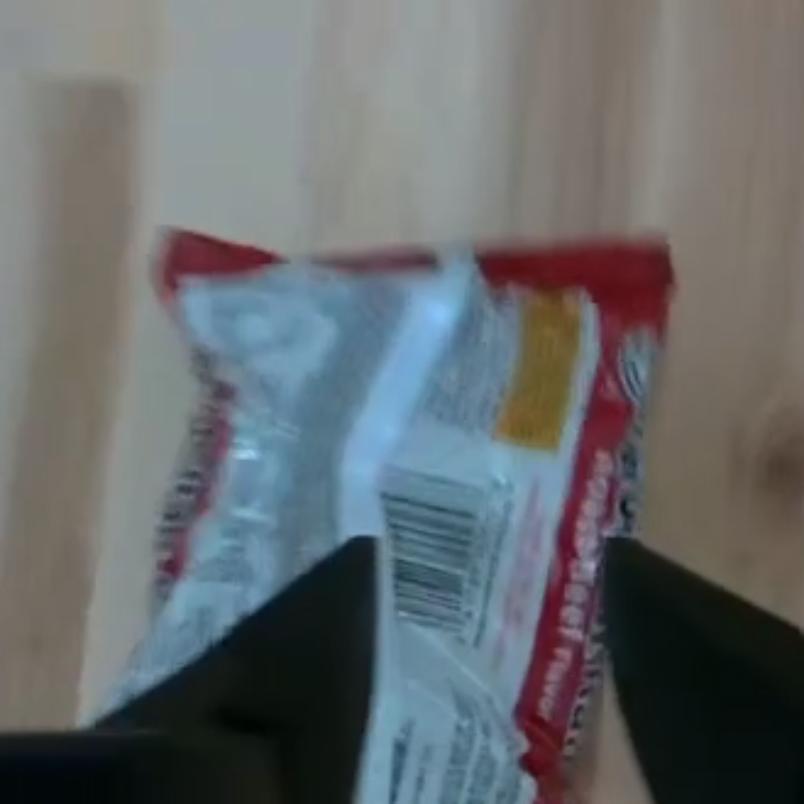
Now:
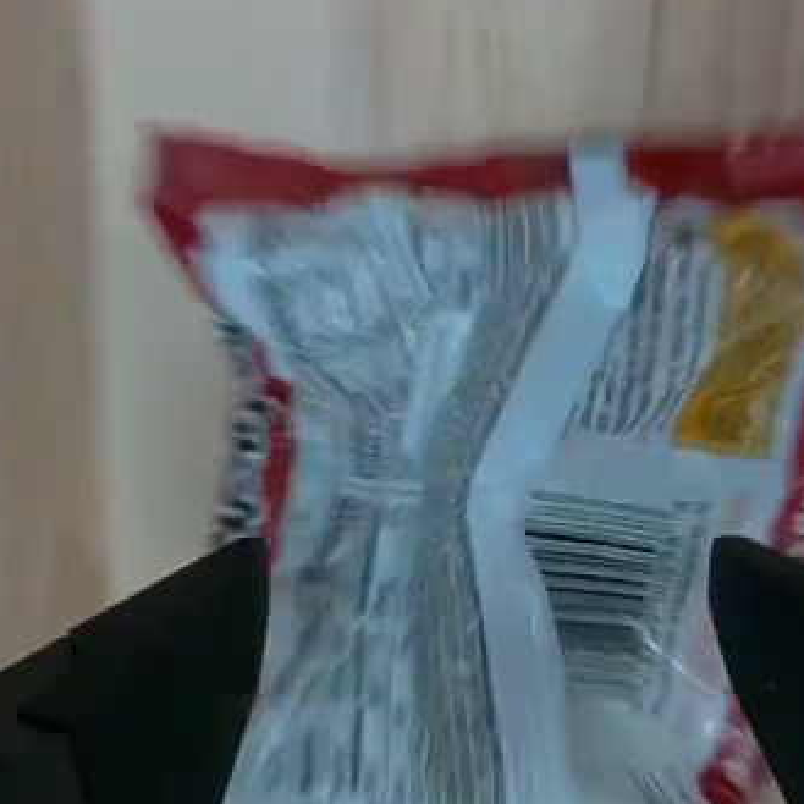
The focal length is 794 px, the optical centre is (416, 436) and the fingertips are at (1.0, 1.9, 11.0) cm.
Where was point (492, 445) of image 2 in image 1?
[358, 428]
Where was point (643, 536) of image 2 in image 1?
[466, 505]
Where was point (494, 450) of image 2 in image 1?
[359, 431]
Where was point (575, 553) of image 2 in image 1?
[415, 513]
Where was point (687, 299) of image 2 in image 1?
[499, 340]
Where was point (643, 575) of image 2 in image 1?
[467, 535]
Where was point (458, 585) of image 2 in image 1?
[326, 525]
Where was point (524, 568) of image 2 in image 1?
[375, 518]
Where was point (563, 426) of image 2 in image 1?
[409, 418]
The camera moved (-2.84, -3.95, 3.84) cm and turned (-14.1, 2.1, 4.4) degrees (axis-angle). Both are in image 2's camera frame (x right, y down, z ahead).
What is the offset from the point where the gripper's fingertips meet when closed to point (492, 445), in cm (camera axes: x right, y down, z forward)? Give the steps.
Same point in image 1: (358, 428)
Lens distortion: small
Corrected for the turn = (358, 428) rotated by (14.1, -2.1, -4.4) degrees = (318, 234)
Shift in y = 234 - 445 = -211 px
Pixels from centre = 234 - 436 = -202 px
Depth = (focal length · move down - pixels from centre · move ahead) / shift = (794 · (-3.95) - (-202) · 3.84) / (-211) = (-3136.3 - (-775.68)) / (-211) = -2360.62 / (-211) = 11.2 cm
Right of the camera = (x - centre x) · depth / focal length = (492 - 416) · 11.2 / 794 = 1.1 cm
Down from the camera = (y - centre y) · depth / focal length = (445 - 436) · 11.2 / 794 = 0.1 cm
From the fingertips = (right, down, depth) - fingertips = (1.1, 0.1, 11.2) - (1.0, 1.9, 11.0) = (0.1, -1.8, 0.2) cm
Between the fingers? maybe
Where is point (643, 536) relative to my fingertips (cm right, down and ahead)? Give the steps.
Same point in image 1: (466, 505)
Lens distortion: small
Corrected for the turn = (466, 505) rotated by (14.1, -2.1, -4.4) degrees = (435, 306)
Shift in y = 306 - 536 = -230 px
Pixels from centre = 306 - 436 = -130 px
Depth = (focal length · move down - pixels from centre · move ahead) / shift = (794 · (-3.95) - (-130) · 3.84) / (-230) = (-3136.3 - (-499.2)) / (-230) = -2637.1 / (-230) = 11.5 cm
Right of the camera = (x - centre x) · depth / focal length = (643 - 416) · 11.5 / 794 = 3.3 cm
Down from the camera = (y - centre y) · depth / focal length = (536 - 436) · 11.5 / 794 = 1.4 cm
From the fingertips = (right, down, depth) - fingertips = (3.3, 1.4, 11.5) - (1.0, 1.9, 11.0) = (2.3, -0.5, 0.5) cm
Between the fingers? maybe
